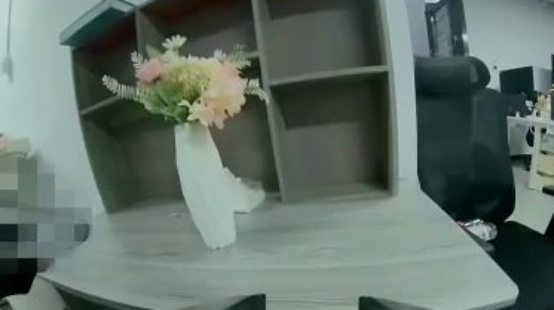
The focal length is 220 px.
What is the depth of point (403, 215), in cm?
39.0
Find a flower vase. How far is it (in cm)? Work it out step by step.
Pixel: (202, 175)
Edges: (181, 190), (228, 180)
Span in pixels = sqrt((228 - 181)^2 + (190 - 180)^2) = 48 px
True span ≈ 7.5 cm
Distance = focal length * true span / span in pixels = 220 * 7.5 / 48 = 34.4 cm
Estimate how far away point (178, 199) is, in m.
0.666
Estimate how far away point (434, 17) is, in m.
2.573
